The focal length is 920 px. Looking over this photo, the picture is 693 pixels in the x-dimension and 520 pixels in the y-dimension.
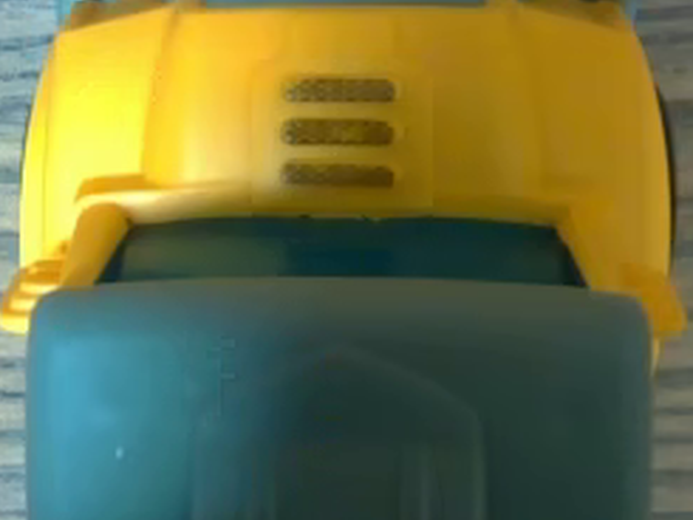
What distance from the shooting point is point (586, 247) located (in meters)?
0.07

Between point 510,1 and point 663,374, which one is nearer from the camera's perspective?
point 510,1

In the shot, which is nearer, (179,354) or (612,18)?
(179,354)

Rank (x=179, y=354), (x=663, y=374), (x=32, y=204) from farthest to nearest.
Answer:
(x=663, y=374) > (x=32, y=204) > (x=179, y=354)

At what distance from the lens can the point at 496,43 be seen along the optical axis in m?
0.07

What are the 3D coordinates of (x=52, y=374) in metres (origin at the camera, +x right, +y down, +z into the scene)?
(-0.019, 0.007, 0.059)

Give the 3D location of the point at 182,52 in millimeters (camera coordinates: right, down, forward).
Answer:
(-13, -16, 73)

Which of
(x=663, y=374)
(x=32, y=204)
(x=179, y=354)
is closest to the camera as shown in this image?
(x=179, y=354)

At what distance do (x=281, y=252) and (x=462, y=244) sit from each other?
14 mm

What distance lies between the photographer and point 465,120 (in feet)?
0.23

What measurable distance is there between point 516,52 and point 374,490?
0.118 feet

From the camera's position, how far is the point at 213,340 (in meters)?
0.06

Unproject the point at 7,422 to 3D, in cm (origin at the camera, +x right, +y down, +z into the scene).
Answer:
(-4.8, 2.3, 12.9)

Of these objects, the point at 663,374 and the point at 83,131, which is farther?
the point at 663,374

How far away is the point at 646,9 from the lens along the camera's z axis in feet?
0.36

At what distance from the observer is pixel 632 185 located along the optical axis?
74 mm

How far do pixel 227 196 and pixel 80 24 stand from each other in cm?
2.4

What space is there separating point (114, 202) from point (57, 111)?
0.038ft

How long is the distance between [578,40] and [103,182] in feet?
0.13

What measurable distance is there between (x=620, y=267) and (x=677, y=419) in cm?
6.6

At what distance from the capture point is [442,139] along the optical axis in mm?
70

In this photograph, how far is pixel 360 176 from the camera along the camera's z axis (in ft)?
0.23

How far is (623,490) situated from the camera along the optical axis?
0.197 ft
